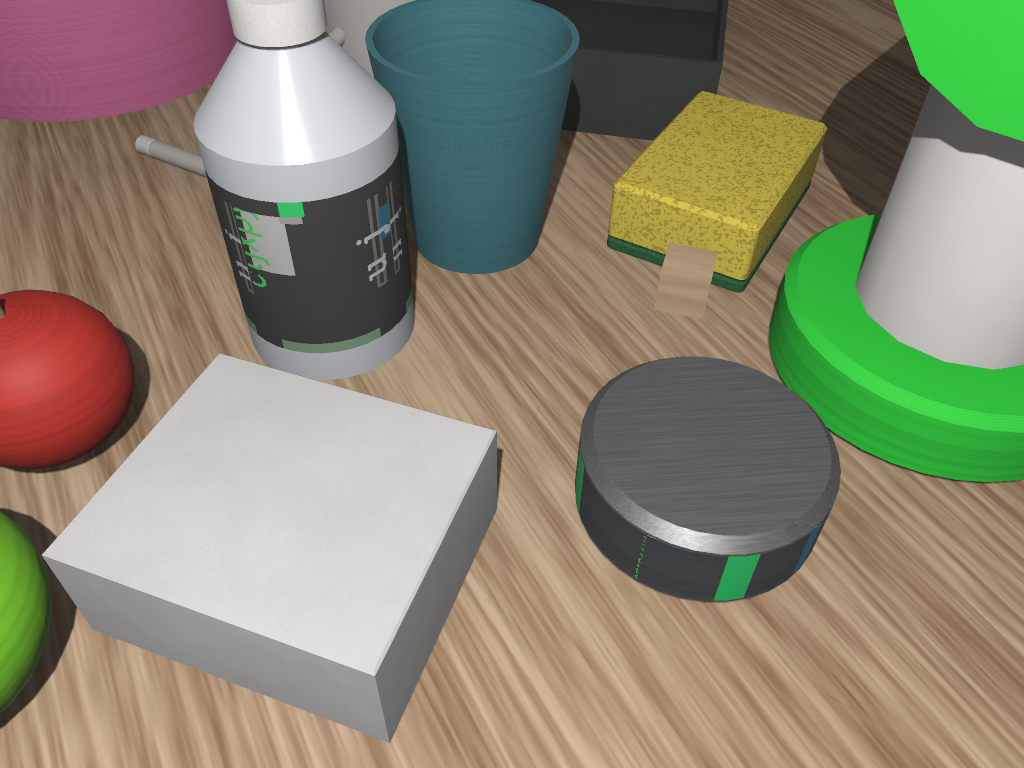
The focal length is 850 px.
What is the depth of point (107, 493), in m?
0.250
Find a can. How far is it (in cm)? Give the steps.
Location: (704, 477)
Opposite edges: (580, 432), (823, 523)
Apparent size = √((823 - 580)² + (523 - 432)²) = 259 px
Actual size ≈ 8.0 cm
Distance from the camera = focal length × actual size / apparent size = 850 × 8.0 / 259 = 26.3 cm
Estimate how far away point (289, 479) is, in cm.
25.4
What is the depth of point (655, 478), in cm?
26.7
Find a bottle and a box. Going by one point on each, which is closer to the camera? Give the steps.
Bottle: at (308, 193), depth ≈ 28.3 cm
Box: at (287, 539), depth ≈ 23.9 cm
Comparison: 23.9 < 28.3
Answer: box
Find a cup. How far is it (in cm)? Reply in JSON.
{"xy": [475, 128], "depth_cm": 33.0}
